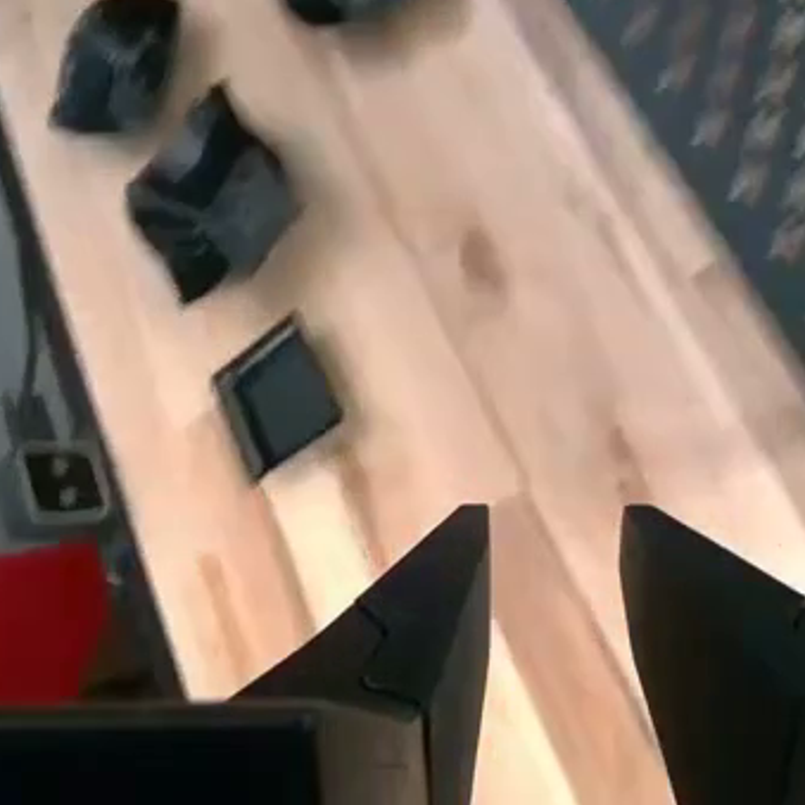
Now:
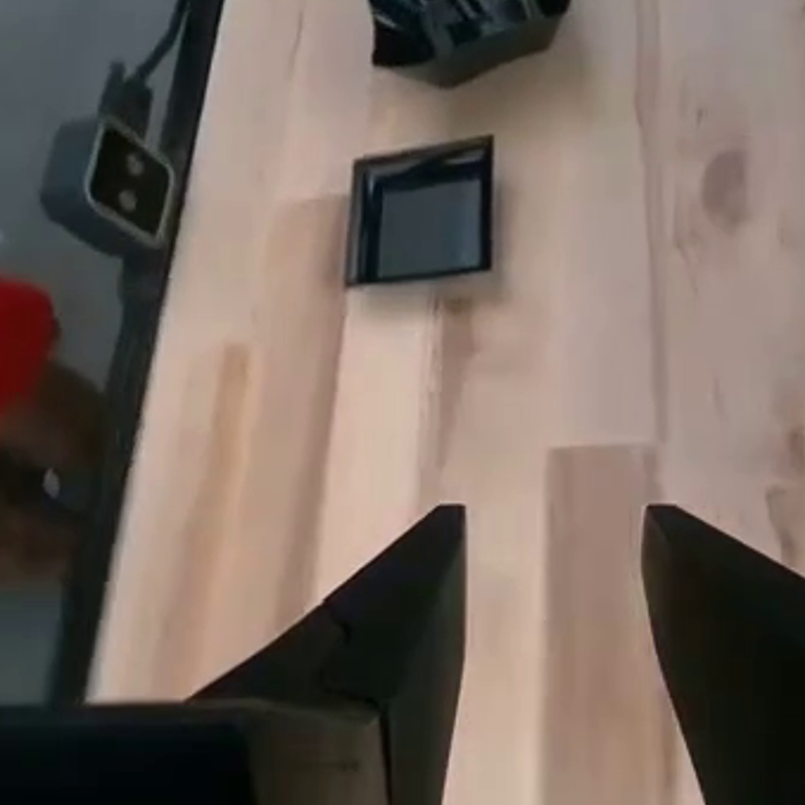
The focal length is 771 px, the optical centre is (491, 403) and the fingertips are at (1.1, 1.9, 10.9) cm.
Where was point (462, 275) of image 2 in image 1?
[329, 430]
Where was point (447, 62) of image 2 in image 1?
[239, 263]
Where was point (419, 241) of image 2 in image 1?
[288, 416]
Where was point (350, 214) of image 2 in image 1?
[230, 421]
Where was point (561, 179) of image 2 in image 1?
[361, 312]
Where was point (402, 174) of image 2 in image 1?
[250, 369]
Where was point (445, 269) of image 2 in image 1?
[315, 432]
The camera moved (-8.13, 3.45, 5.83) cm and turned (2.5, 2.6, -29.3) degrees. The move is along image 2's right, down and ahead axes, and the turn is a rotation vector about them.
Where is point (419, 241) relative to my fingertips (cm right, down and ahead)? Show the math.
In image 1: (288, 416)
Lens distortion: small
Corrected for the turn = (288, 416) rotated by (-2.5, -2.6, 29.3) degrees = (263, 338)
Parallax in x = 263 - 419 = -156 px
Pixels from centre = 263 - 491 = -228 px
Depth = (focal length * move right - pixels from centre * move ahead) / parallax = (771 * (-8.13) - (-228) * 5.83) / (-156) = (-6268.23 - (-1329.24)) / (-156) = -4938.99 / (-156) = 31.7 cm
Right of the camera = (x - centre x) * depth / focal length = (419 - 491) * 31.7 / 771 = -3.0 cm
Down from the camera = (y - centre y) * depth / focal length = (241 - 403) * 31.7 / 771 = -6.7 cm
From the fingertips = (right, down, depth) - fingertips = (-3.0, -6.7, 31.7) - (1.1, 1.9, 10.9) = (-4.1, -8.6, 20.8) cm
Between the fingers? no
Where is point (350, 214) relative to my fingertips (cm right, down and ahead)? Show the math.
In image 1: (230, 421)
Lens distortion: small
Corrected for the turn = (230, 421) rotated by (-2.5, -2.6, 29.3) degrees = (209, 313)
Parallax in x = 209 - 350 = -141 px
Pixels from centre = 209 - 491 = -282 px
Depth = (focal length * move right - pixels from centre * move ahead) / parallax = (771 * (-8.13) - (-282) * 5.83) / (-141) = (-6268.23 - (-1644.06)) / (-141) = -4624.17 / (-141) = 32.8 cm
Right of the camera = (x - centre x) * depth / focal length = (350 - 491) * 32.8 / 771 = -6.0 cm
Down from the camera = (y - centre y) * depth / focal length = (214 - 403) * 32.8 / 771 = -8.0 cm
From the fingertips = (right, down, depth) - fingertips = (-6.0, -8.0, 32.8) - (1.1, 1.9, 10.9) = (-7.1, -9.9, 21.9) cm
Between the fingers? no
